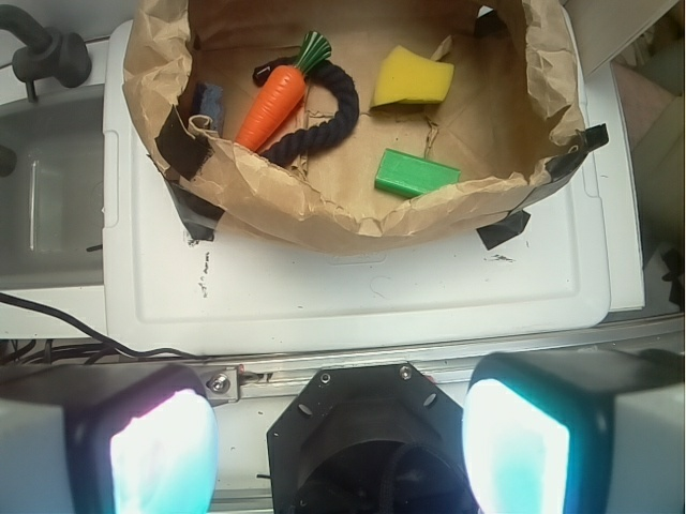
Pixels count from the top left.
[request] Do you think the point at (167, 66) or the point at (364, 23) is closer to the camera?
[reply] I'd say the point at (167, 66).
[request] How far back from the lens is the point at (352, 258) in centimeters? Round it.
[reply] The camera is 29 centimetres from the point at (352, 258).
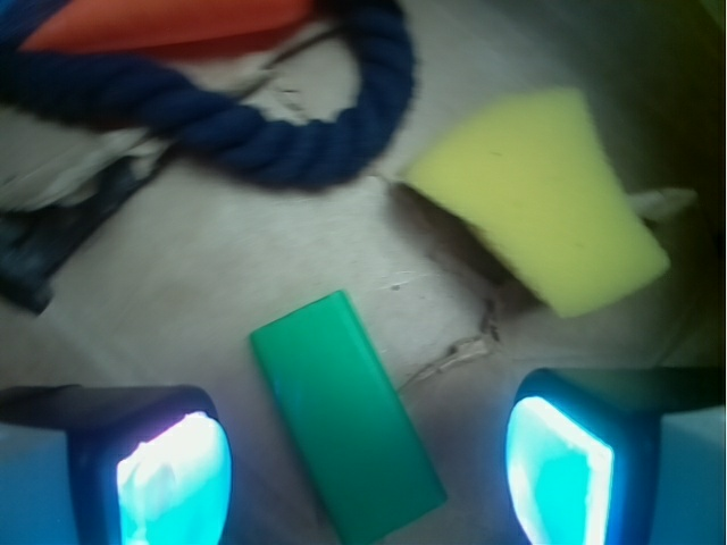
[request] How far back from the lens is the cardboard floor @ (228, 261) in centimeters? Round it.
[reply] The camera is 11 centimetres from the cardboard floor @ (228, 261).
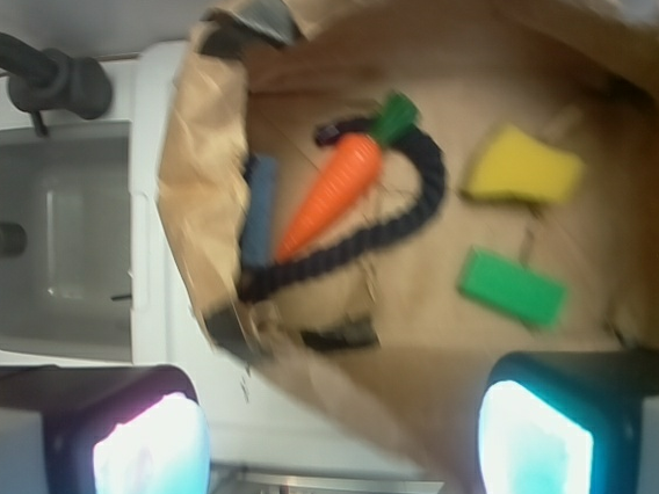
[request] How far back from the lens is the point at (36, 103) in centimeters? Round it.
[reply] The camera is 26 centimetres from the point at (36, 103).
